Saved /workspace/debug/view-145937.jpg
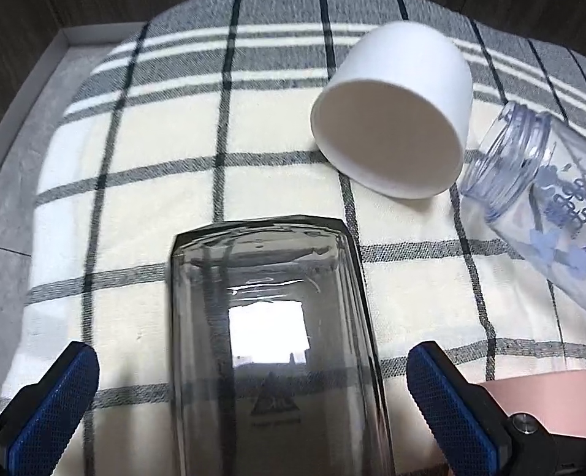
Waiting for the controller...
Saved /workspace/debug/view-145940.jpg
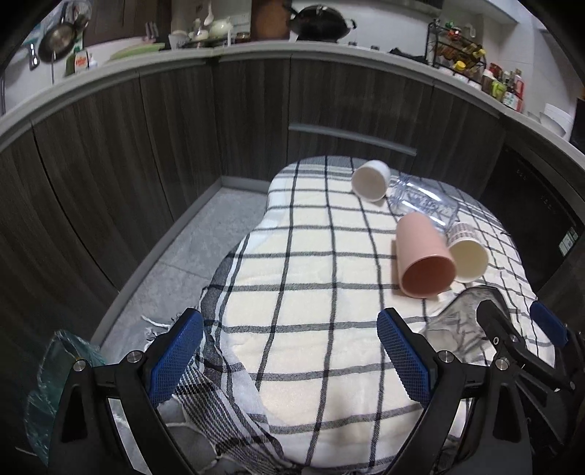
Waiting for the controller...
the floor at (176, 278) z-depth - 0.834 meters
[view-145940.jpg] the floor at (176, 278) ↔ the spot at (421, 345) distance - 0.926 meters
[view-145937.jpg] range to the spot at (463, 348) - 0.156 meters
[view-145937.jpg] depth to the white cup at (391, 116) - 0.138 meters
